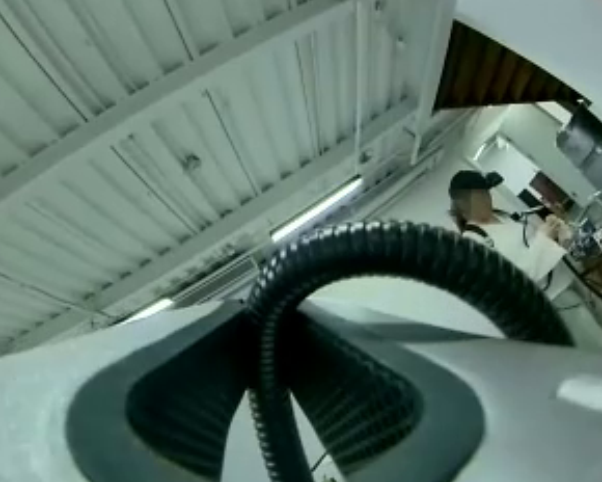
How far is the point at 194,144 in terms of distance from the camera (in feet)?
6.97

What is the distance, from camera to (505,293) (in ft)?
0.30

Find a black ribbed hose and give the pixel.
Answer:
(418,258)

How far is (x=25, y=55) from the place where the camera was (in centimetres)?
96.5

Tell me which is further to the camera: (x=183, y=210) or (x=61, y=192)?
(x=183, y=210)

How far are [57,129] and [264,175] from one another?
1.90 meters

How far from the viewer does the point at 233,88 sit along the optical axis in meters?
1.92

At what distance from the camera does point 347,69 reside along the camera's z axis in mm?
2441

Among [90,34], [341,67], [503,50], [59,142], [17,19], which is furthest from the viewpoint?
[503,50]

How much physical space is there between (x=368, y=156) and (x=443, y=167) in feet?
7.39

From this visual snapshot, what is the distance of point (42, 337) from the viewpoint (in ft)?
9.14

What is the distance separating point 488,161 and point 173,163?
531.6 cm

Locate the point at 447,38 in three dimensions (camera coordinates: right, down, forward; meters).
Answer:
(1.472, -1.822, 2.460)

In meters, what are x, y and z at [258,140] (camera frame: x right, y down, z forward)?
(-0.350, -0.836, 2.507)

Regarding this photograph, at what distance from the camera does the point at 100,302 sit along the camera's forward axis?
2.90 meters

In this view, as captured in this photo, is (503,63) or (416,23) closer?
(416,23)

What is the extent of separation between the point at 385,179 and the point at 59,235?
13.646 ft

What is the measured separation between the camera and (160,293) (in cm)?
363.7
